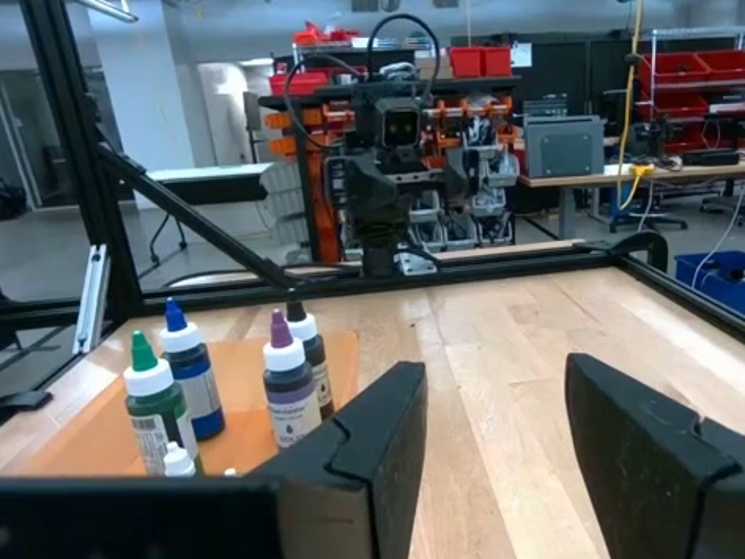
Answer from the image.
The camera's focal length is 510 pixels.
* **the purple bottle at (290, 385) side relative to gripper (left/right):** left
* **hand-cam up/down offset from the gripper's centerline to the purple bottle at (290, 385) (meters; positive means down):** +0.14
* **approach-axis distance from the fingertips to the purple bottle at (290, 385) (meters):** 0.22
